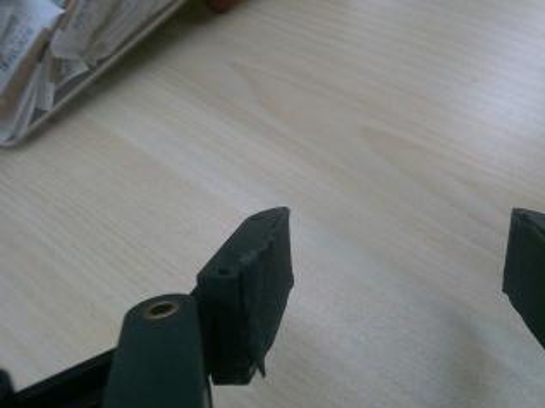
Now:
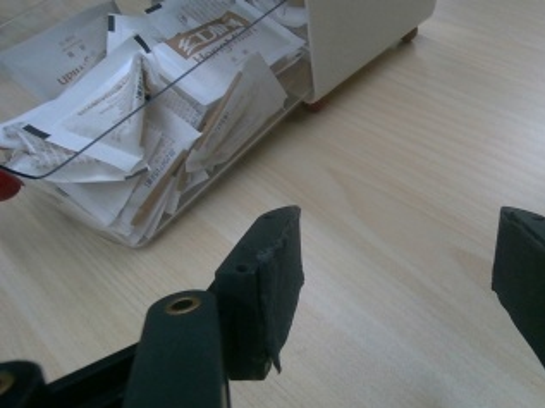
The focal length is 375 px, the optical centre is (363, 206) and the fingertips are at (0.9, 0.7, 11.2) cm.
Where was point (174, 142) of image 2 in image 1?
[31, 19]
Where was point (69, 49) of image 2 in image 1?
out of view
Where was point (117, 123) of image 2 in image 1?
out of view
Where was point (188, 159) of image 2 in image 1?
[53, 41]
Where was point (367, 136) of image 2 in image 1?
[274, 32]
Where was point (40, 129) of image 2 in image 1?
out of view
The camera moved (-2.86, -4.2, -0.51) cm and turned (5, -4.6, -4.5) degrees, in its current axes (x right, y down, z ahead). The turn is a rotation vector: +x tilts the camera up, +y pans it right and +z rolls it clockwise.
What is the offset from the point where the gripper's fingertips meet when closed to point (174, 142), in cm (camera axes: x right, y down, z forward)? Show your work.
Match in image 1: (31, 19)
Lens distortion: small
With the camera's turn undone = (31, 19) rotated by (-5, 4.6, 4.5) degrees = (105, 47)
Parallax in y = 47 − 142 = -95 px
Pixels from centre = 47 − 206 = -159 px
Depth = (focal length × move down − pixels from centre × move ahead) / parallax = (375 × (-4.2) − (-159) × (-0.51)) / (-95) = (-1575 − 81.09) / (-95) = -1656.09 / (-95) = 17.4 cm
Right of the camera = (x − centre x) × depth / focal length = (174 − 363) × 17.4 / 375 = -8.8 cm
Down from the camera = (y − centre y) × depth / focal length = (142 − 206) × 17.4 / 375 = -3.0 cm
From the fingertips = (right, down, depth) − fingertips = (-8.8, -3.0, 17.4) − (0.9, 0.7, 11.2) = (-9.7, -3.7, 6.2) cm
Between the fingers? no
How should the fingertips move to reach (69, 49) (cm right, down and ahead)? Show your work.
Match in image 1: out of view, so can't triangulate
Depth by eye ≈ 21.0 cm
Right of the camera ≈ -16.7 cm
Down from the camera ≈ -8.9 cm
From the fingertips = (right, down, depth) − fingertips = (-16.7, -8.9, 21.0) − (0.9, 0.7, 11.2) = (-17.6, -9.6, 9.8) cm
Between the fingers? no
